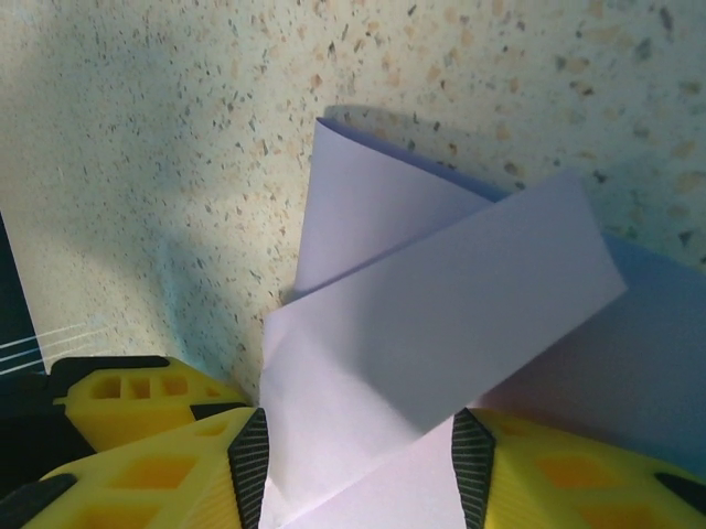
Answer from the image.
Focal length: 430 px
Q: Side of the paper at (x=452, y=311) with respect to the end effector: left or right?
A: Confirmed: right.
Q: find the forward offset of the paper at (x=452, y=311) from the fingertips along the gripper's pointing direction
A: It's 0.9 centimetres.
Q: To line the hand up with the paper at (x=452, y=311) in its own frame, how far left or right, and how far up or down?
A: Move the gripper 1.9 centimetres right and 2.5 centimetres up.
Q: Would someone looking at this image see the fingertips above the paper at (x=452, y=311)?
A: No.
